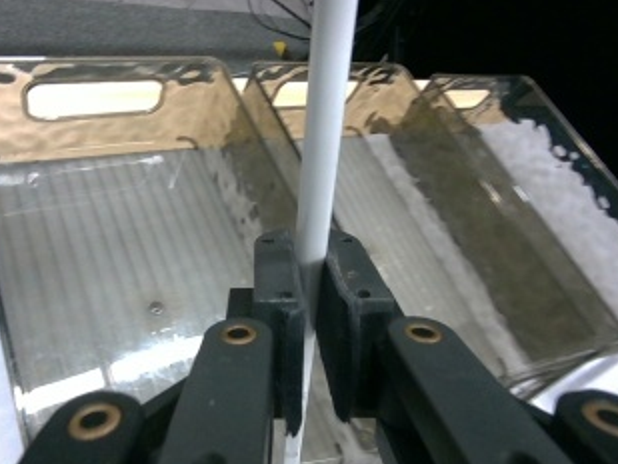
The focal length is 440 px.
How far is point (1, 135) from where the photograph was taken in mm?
252

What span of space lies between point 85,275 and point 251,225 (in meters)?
0.110

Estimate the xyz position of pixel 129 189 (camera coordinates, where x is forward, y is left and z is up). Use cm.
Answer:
(28.9, 12.4, 3.0)

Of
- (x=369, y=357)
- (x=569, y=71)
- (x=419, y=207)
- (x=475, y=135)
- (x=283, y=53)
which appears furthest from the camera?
(x=283, y=53)

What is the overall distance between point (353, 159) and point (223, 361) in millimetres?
359

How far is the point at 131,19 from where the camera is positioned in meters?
1.386

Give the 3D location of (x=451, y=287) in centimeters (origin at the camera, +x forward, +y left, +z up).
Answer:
(37.6, -11.8, -4.6)

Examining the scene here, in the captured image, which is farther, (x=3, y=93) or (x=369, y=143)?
(x=369, y=143)

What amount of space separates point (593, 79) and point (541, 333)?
82.1 cm

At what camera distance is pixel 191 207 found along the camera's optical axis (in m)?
0.304

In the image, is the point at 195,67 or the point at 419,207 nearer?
the point at 195,67

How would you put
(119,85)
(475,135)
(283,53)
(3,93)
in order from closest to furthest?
(3,93)
(119,85)
(475,135)
(283,53)

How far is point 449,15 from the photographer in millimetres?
1244

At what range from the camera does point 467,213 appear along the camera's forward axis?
37.6cm

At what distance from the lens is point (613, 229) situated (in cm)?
44.2

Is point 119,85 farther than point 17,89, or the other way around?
point 119,85

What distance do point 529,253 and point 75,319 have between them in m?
0.309

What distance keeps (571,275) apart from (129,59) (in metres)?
0.333

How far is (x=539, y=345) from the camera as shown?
1.187 ft

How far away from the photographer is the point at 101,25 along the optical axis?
1316mm

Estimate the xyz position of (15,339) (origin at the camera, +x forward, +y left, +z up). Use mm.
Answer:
(213, 154, -56)

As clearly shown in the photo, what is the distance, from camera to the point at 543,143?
0.479 metres

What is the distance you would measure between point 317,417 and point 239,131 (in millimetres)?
188
